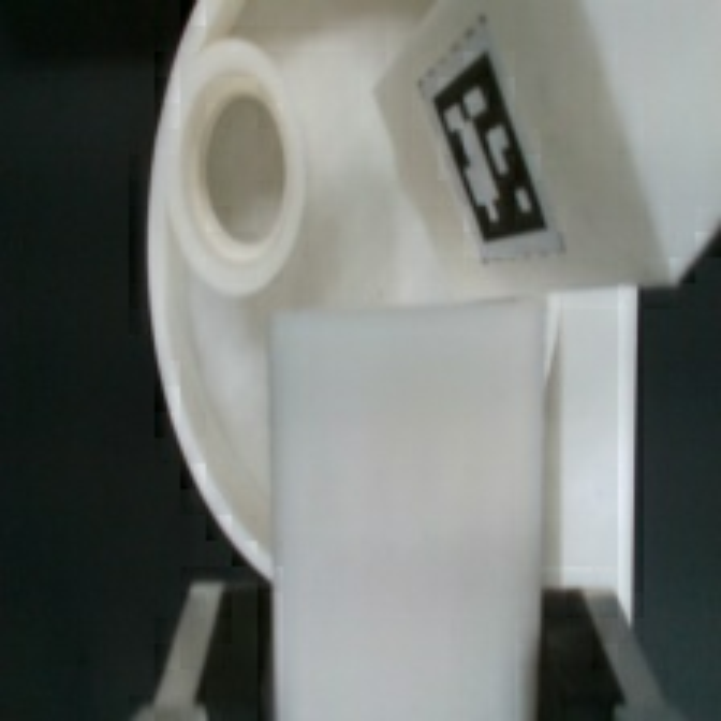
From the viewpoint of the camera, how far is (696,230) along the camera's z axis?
0.215 feet

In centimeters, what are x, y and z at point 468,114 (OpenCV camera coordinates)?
(1.9, -2.4, 9.2)

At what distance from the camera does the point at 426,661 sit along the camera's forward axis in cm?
7.2

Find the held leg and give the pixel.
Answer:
(403, 484)

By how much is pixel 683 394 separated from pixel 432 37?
0.127m

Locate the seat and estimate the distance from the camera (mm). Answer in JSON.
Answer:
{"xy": [194, 355], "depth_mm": 138}

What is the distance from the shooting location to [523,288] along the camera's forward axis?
0.100 m

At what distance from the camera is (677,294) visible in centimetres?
16.4

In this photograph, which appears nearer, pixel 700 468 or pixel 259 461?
pixel 259 461

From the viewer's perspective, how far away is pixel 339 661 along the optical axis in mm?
73

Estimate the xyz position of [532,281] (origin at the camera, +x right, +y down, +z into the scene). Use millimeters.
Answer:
(31, -8, 96)

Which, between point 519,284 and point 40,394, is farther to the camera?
point 40,394

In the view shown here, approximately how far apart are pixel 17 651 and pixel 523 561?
0.515 ft

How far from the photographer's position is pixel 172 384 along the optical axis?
12.2 cm

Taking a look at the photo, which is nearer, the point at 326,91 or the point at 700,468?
the point at 326,91

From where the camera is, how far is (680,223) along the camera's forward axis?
65mm

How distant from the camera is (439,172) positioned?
109 mm

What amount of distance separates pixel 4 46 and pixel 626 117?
0.153m

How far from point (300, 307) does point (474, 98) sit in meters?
0.069

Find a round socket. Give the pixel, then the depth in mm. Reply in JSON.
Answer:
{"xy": [243, 162], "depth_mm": 141}
